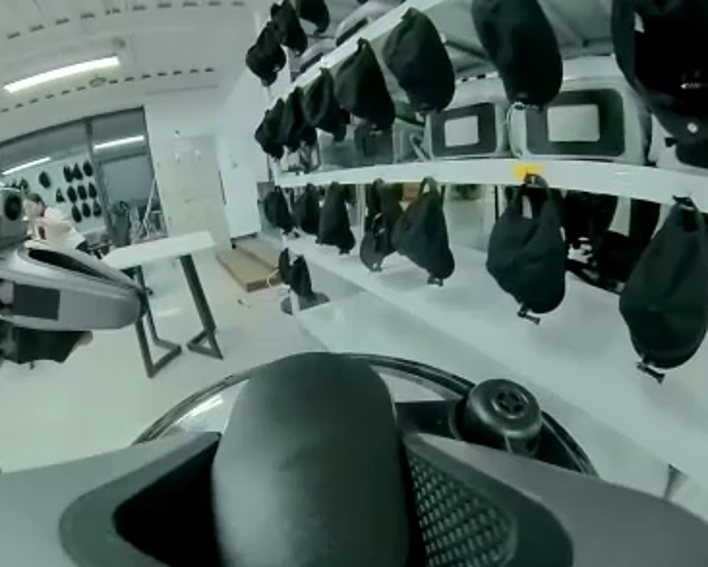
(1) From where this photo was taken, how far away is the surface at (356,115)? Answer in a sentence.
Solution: It's roughly 0.78 m from the lens.
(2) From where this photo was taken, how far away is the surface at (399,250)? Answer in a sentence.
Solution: It's roughly 0.76 m from the lens.
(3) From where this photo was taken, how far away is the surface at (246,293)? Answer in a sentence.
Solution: It's roughly 2.72 m from the lens.
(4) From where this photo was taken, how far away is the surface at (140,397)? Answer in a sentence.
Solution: It's roughly 1.33 m from the lens.
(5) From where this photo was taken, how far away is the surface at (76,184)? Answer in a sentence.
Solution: It's roughly 3.13 m from the lens.
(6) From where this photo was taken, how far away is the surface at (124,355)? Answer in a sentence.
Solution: It's roughly 1.72 m from the lens.
